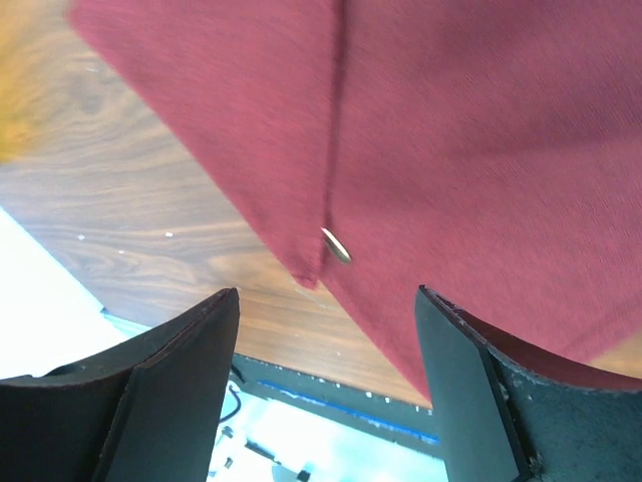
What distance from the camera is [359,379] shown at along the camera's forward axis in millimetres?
423

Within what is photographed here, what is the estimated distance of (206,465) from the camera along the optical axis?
4.34 inches

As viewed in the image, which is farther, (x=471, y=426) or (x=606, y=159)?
(x=606, y=159)

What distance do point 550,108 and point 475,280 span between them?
11.2cm

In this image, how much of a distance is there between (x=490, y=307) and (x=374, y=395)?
231 millimetres

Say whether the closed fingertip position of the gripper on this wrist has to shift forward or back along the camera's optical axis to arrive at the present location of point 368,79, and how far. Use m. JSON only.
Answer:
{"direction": "forward", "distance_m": 0.029}

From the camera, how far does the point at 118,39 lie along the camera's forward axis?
0.236 m

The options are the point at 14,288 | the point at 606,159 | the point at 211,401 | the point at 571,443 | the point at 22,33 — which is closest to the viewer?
the point at 571,443

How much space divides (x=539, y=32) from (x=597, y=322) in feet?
0.513

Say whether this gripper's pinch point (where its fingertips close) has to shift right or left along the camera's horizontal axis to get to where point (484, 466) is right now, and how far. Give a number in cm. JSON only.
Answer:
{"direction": "right", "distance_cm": 3.4}

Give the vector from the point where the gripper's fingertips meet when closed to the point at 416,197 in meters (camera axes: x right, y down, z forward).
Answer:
(0.049, -0.045, 0.063)

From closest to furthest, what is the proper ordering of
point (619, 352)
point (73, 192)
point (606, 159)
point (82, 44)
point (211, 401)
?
point (211, 401), point (606, 159), point (619, 352), point (82, 44), point (73, 192)

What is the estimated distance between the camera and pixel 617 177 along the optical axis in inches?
6.14

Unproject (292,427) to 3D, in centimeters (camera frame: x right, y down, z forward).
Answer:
(-6.5, 31.6, 69.2)

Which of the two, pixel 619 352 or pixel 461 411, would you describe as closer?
pixel 461 411

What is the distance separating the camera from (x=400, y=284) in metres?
0.272

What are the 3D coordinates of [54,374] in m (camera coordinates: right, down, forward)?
(-0.050, 0.023, 0.070)

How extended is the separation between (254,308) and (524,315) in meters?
0.274

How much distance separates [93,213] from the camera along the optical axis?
45.4cm

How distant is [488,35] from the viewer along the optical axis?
143 millimetres

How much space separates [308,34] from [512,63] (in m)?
0.088

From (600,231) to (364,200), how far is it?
118mm

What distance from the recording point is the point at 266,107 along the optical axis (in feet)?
0.716

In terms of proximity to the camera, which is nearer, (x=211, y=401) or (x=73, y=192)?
(x=211, y=401)

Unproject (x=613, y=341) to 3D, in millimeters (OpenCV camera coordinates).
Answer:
(157, 52, 215)

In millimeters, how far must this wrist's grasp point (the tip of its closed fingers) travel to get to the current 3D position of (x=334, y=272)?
141

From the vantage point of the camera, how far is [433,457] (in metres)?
0.467
